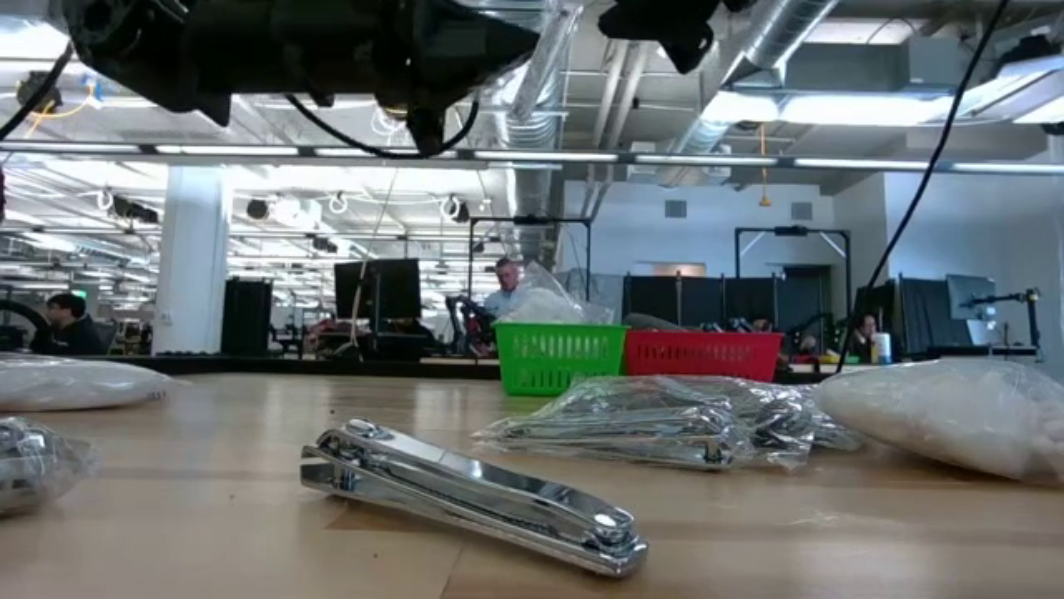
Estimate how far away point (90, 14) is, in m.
0.316
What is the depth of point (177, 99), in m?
0.359
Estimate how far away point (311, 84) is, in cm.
33.1
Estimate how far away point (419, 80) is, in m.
0.342
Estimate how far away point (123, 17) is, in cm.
31.2
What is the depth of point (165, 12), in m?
0.329
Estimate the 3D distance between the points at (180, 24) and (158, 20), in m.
0.020
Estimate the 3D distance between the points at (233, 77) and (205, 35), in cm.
2.5
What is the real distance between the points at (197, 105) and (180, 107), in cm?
6.0
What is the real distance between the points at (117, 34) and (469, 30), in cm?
20.3
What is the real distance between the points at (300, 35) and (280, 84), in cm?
3.6
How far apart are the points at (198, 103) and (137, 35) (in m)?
0.053
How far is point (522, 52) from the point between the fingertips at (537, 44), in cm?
1.2
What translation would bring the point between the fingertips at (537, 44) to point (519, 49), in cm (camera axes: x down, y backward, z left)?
0.7, 0.8, 1.1
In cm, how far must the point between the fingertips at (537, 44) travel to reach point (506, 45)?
2.2
